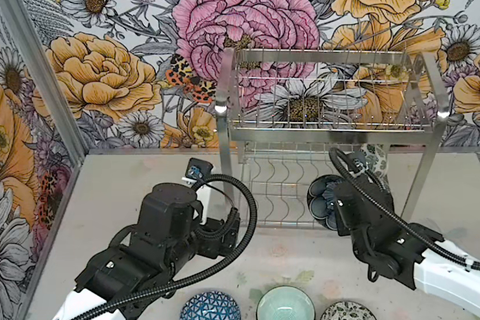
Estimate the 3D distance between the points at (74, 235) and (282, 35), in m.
0.681
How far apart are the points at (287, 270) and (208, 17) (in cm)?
59.1
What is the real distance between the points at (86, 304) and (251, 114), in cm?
77.8
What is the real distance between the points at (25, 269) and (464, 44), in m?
1.138
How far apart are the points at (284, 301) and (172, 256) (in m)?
0.397
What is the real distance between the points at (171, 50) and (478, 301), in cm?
83.7
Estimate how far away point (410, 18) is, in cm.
98.1
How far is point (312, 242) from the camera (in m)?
1.043
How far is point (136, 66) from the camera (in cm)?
105.5
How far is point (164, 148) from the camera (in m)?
1.264
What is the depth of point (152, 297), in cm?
51.9
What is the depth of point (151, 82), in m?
1.092
